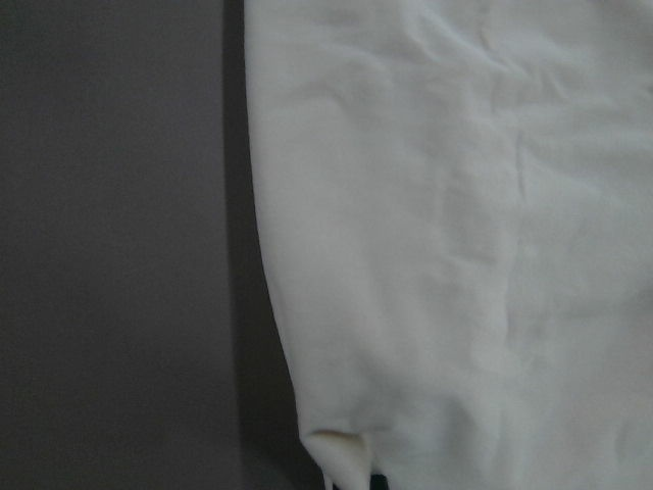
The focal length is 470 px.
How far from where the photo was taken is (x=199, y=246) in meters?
0.154

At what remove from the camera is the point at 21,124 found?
0.144 meters

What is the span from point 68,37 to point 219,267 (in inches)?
3.37

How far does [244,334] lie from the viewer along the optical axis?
15.6 centimetres

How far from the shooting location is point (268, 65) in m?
0.155

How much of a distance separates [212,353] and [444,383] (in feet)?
0.243

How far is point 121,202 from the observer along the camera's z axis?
149 millimetres

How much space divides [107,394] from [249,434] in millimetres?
46

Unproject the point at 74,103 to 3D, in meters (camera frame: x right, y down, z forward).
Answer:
(-0.078, -0.045, 0.147)

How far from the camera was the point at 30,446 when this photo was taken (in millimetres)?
141

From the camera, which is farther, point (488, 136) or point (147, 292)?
point (488, 136)

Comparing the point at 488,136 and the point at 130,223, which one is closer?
the point at 130,223

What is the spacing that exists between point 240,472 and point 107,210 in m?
0.093

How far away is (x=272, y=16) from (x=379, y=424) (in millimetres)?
135

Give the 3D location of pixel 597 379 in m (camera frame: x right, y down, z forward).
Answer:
(0.102, 0.050, 0.178)

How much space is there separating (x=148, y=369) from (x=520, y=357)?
0.414 ft

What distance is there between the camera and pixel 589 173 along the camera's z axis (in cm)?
18.3

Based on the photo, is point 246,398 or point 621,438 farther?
point 621,438

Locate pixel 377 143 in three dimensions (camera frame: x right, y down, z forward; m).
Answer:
(0.017, -0.036, 0.162)

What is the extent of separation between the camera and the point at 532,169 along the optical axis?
177mm

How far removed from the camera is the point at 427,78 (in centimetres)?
16.7
